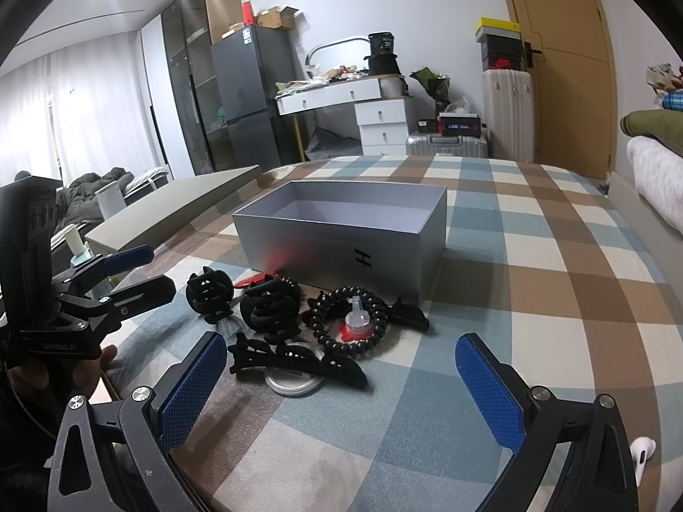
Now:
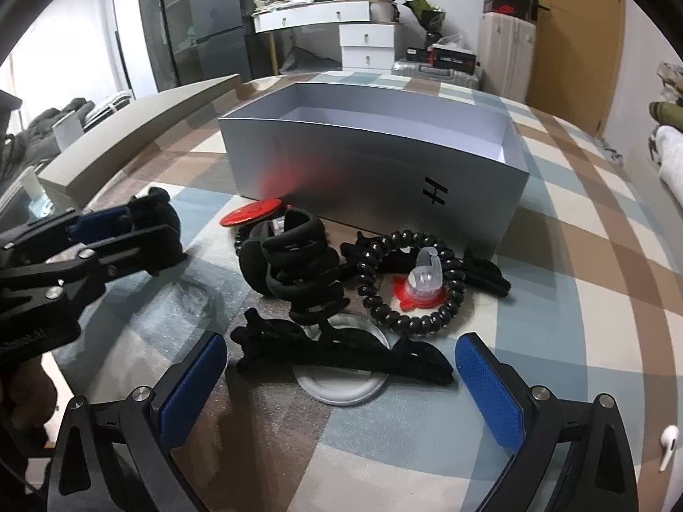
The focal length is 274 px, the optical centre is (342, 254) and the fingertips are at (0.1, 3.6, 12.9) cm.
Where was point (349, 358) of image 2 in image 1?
[292, 361]
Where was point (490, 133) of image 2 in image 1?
[427, 206]
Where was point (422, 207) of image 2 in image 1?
[360, 270]
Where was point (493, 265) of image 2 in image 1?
[416, 308]
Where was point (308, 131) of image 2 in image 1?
[284, 225]
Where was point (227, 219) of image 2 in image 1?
[239, 283]
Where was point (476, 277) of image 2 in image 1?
[400, 317]
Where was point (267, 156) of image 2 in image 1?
[264, 242]
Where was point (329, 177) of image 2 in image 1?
[301, 255]
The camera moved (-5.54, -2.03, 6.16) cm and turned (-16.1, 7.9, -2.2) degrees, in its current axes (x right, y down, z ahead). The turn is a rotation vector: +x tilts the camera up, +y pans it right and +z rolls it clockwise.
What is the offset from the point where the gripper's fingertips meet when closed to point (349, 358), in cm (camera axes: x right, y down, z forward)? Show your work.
Match in image 1: (292, 361)
Lens distortion: small
With the camera's turn undone = (292, 361) rotated by (16.1, -7.9, 2.2) degrees = (254, 279)
Disparity in x = 254 - 349 = -95 px
Pixels from centre = 254 - 342 = -88 px
Depth = (focal length * move right - pixels from centre * move ahead) / disparity = (274 * (-5.54) - (-88) * 6.16) / (-95) = (-1517.96 - (-542.08)) / (-95) = -975.88 / (-95) = 10.3 cm
Right of the camera ~ 0.3 cm
Down from the camera ~ 4.1 cm
Offset = (right, down, depth) - fingertips = (0.3, 4.1, 10.3) - (0.1, 3.6, 12.9) = (0.2, 0.5, -2.6) cm
Is that point where the fingertips would close? maybe
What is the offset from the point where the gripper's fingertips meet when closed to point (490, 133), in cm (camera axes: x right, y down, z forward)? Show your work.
Match in image 1: (427, 206)
Lens distortion: too large to triangulate
Depth by eye ~ 16.9 cm
Right of the camera ~ 11.2 cm
Down from the camera ~ -9.1 cm
Offset = (right, down, depth) - fingertips = (11.2, -9.1, 16.9) - (0.1, 3.6, 12.9) = (11.1, -12.7, 4.0) cm
Is that point where the fingertips would close? no
